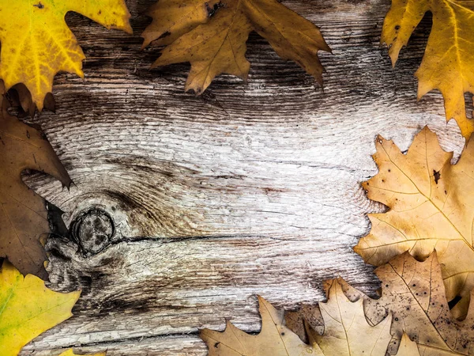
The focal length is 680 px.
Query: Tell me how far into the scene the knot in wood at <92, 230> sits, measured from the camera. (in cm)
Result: roughly 34 cm
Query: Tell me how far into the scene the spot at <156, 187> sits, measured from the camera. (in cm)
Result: roughly 34 cm
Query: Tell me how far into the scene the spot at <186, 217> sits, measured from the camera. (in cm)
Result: roughly 35 cm
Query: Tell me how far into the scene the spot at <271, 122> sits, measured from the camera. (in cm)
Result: roughly 35 cm
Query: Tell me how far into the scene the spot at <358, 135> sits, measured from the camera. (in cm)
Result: roughly 35 cm
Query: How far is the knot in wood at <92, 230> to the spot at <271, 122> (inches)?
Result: roughly 4 in
